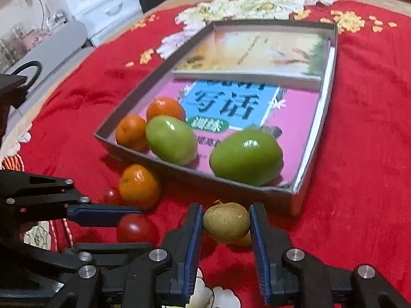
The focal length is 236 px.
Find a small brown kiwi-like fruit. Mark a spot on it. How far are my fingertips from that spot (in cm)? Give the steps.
Where the fingertips would meet: at (230, 214), depth: about 12.9 cm
Small brown kiwi-like fruit: at (226, 222), depth: about 10.7 cm
Ahead = object depth - fingertip depth = 10.7 - 12.9 = -2.2 cm
Right of the fingertips: about -0.2 cm
Down from the fingertips: about -0.2 cm
Total distance = sqrt(ahead^2 + right^2 + down^2) = sqrt((-2.2)^2 + (-0.2)^2 + (-0.2)^2) = 2.2 cm
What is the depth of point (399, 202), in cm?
14.2
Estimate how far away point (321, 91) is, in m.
0.236
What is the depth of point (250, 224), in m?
0.111
